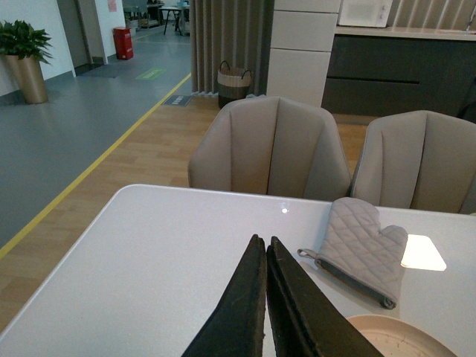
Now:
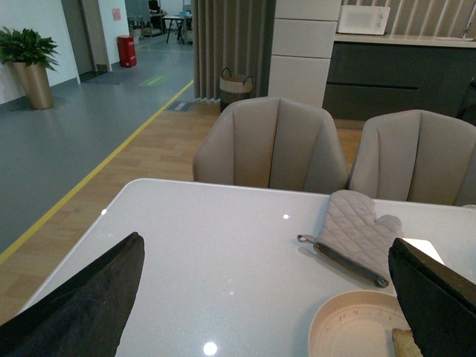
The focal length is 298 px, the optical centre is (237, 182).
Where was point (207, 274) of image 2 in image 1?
[202, 293]
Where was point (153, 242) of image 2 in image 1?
[146, 257]
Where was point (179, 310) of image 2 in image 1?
[171, 336]
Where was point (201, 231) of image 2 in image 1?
[196, 244]
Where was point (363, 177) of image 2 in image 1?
[366, 182]
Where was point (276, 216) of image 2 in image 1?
[275, 227]
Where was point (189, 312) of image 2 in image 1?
[182, 338]
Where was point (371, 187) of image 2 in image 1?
[374, 192]
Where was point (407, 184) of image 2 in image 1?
[411, 188]
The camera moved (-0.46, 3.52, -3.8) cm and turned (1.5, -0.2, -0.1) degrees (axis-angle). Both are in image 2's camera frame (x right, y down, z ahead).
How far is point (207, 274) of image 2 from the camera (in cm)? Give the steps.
In image 1: (202, 293)
Lens distortion: small
With the camera's turn undone = (202, 293) rotated by (-1.5, 0.2, 0.1) degrees = (203, 302)
Disparity in y = 302 - 274 = 28 px
Pixels from centre = 302 - 182 = 120 px
Depth = (focal length * move down - pixels from centre * move ahead) / disparity = (298 * 3.52 - 120 * (-3.8)) / 28 = (1048.96 - (-456)) / 28 = 1504.96 / 28 = 53.7 cm
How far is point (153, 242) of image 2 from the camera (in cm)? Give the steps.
In image 1: (146, 257)
Lens distortion: small
With the camera's turn undone = (146, 257) rotated by (-1.5, 0.2, 0.1) degrees = (146, 265)
Disparity in y = 265 - 242 = 23 px
Pixels from centre = 265 - 182 = 83 px
Depth = (focal length * move down - pixels from centre * move ahead) / disparity = (298 * 3.52 - 83 * (-3.8)) / 23 = (1048.96 - (-315.4)) / 23 = 1364.36 / 23 = 59.3 cm
